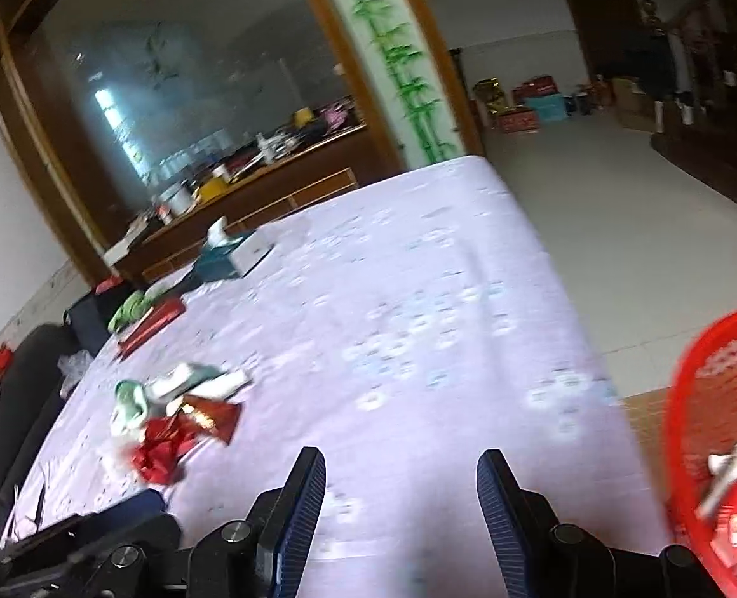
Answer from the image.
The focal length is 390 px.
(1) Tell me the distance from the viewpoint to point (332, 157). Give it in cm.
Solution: Roughly 114.1 centimetres.
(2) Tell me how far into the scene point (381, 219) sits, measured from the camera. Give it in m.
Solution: About 0.603 metres.
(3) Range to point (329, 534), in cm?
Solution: Point (329, 534) sits about 20.6 centimetres away.
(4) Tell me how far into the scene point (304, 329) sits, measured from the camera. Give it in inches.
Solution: 16.7 inches or so.
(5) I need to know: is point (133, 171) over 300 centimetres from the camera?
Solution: no
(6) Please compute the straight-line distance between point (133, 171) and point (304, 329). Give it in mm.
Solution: Estimated: 1604 millimetres.
